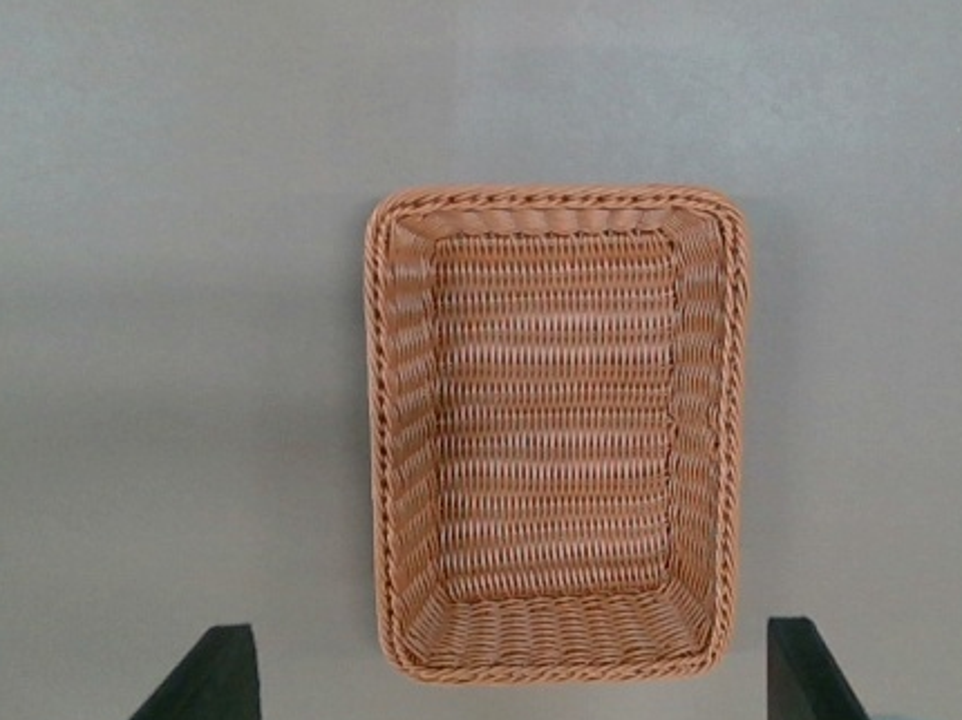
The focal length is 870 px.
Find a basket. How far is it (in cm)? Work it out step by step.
Position in the image: (558, 327)
Endpoints: (555, 189), (560, 681)
Size in pixels = √((560 − 555)² + (681 − 189)²) = 492 px
Physical size ≈ 33.8 cm
Depth = focal length × physical size ÷ size in pixels = 870 × 33.8 ÷ 492 = 59.8 cm
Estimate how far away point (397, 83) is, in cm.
59.0
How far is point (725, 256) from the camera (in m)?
0.558
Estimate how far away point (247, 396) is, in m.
0.622
